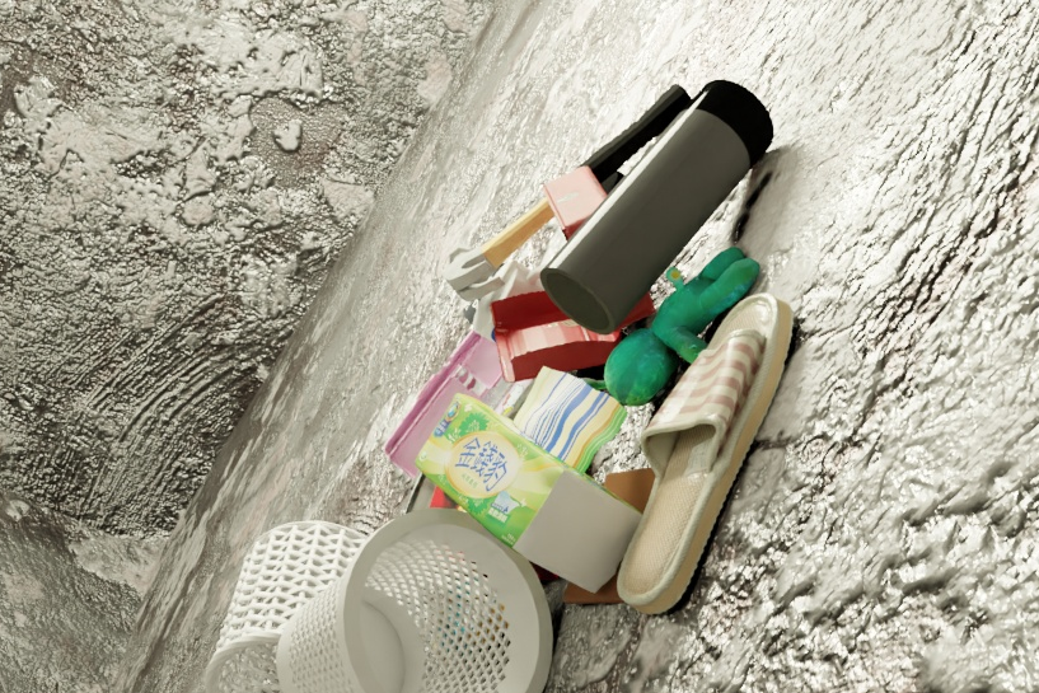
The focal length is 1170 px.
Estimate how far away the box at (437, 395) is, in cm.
138.7
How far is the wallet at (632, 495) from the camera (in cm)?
96.6
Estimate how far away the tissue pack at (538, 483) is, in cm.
96.7
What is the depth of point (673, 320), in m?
0.968
